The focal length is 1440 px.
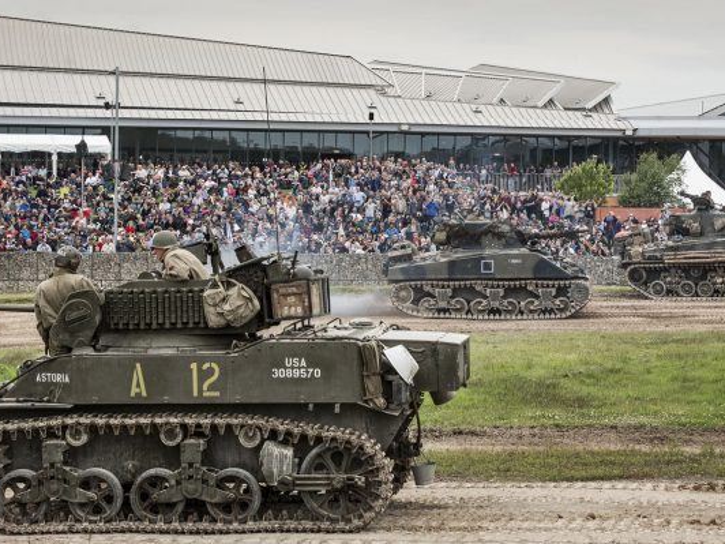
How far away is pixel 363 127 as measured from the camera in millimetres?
63535

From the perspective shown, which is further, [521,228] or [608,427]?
[521,228]

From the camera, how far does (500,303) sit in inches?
1469

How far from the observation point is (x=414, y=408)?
48.3ft

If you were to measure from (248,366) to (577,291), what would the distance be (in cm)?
2404

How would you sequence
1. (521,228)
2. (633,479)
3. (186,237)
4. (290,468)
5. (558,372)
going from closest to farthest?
(290,468) < (633,479) < (558,372) < (521,228) < (186,237)

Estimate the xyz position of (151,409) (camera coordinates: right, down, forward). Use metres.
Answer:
(-2.04, 1.33, 13.95)

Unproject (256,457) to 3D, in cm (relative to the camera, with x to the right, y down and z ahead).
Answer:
(-102, 178, 1386)

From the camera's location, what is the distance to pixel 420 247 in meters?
47.4

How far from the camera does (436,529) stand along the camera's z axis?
44.7 feet

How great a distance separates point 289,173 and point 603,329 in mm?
20563

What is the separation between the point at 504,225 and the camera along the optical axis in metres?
38.3

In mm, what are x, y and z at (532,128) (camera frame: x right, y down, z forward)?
(8092, -6824, 68534)

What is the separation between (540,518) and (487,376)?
10.1 metres

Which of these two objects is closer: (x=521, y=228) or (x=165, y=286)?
(x=165, y=286)

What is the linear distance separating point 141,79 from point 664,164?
81.8ft

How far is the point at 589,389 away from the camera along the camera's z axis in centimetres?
2321

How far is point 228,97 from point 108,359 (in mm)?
51426

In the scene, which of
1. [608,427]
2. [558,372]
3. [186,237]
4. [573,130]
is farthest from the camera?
[573,130]

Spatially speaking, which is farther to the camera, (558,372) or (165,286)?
(558,372)

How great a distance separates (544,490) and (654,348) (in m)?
12.6

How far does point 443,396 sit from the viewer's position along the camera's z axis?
1491 cm

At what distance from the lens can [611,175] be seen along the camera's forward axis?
6974 cm
